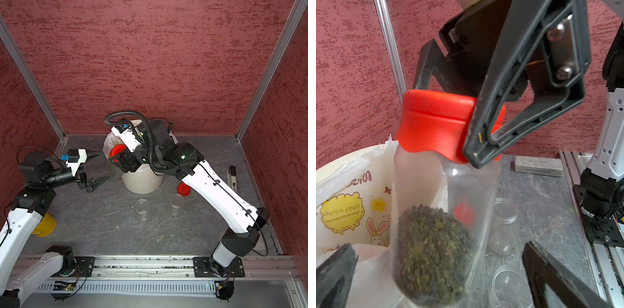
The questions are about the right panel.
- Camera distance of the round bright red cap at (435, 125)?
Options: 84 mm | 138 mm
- 84 mm
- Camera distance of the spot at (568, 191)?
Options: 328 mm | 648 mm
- 648 mm
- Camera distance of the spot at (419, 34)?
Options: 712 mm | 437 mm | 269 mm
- 712 mm
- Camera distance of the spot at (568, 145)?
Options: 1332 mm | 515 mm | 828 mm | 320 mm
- 828 mm
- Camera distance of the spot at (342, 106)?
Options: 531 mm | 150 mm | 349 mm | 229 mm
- 531 mm
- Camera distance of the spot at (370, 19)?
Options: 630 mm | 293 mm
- 630 mm
